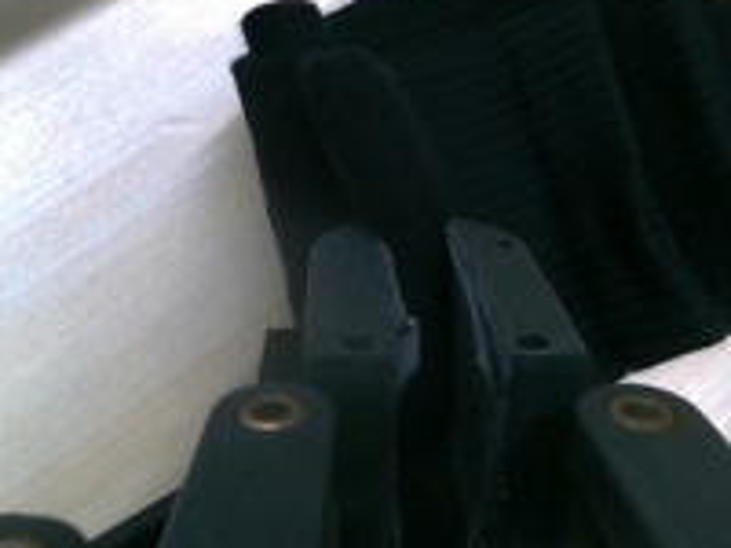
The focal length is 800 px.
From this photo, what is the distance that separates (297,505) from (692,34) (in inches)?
5.07

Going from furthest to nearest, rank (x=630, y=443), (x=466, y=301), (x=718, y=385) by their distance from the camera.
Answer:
(x=718, y=385) > (x=466, y=301) > (x=630, y=443)

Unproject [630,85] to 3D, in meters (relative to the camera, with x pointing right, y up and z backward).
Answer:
(0.052, 0.037, -0.156)

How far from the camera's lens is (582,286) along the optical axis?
6.13 inches

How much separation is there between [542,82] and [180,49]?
2.80 inches

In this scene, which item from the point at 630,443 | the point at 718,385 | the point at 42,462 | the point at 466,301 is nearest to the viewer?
the point at 630,443

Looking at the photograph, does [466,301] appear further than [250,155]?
No

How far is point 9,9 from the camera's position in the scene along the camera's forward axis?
0.464ft

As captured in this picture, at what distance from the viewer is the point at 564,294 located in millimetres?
156

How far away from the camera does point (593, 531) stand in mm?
72

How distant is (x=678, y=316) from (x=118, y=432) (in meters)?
0.106

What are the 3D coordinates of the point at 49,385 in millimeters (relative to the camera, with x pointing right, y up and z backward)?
(-57, -20, -142)

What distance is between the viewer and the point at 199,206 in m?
0.151

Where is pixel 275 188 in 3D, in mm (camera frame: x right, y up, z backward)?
(-15, 14, -129)

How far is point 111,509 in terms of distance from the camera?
5.69 inches

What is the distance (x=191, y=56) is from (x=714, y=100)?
0.326 ft

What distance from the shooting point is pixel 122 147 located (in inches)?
5.79

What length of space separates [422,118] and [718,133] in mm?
55

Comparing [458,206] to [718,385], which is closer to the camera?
[458,206]

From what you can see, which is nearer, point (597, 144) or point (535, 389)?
point (535, 389)

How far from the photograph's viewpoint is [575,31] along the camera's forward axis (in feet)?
0.510

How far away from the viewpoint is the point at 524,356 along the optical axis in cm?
7.8

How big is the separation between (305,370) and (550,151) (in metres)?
0.094
